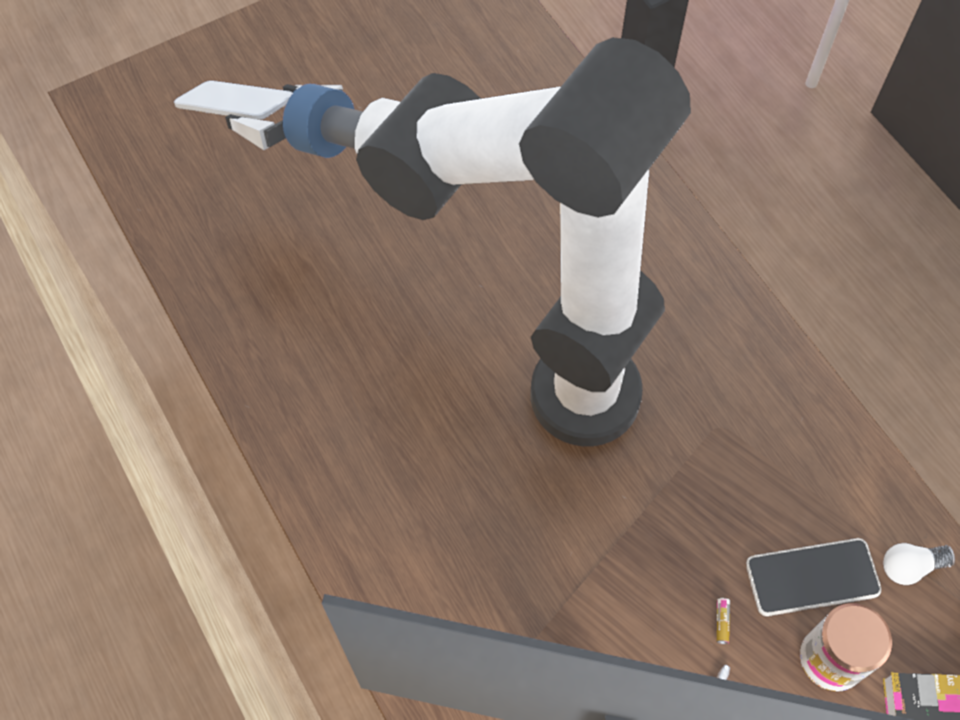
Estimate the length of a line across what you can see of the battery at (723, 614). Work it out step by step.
Physical span ≈ 5.0 cm
Opposite edges: (723, 599), (723, 643)
Apparent span = 643 − 599 = 44 px
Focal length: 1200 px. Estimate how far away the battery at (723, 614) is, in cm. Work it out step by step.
Depth = focal length × physical span / apparent span = 1200 × 5.0 / 44 = 136.4 cm
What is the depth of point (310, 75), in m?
1.770
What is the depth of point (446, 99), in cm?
125.9
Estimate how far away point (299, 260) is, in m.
1.629
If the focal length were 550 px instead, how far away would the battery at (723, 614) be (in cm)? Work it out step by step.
Depth = focal length × physical span / apparent span = 550 × 5.0 / 44 = 62.5 cm
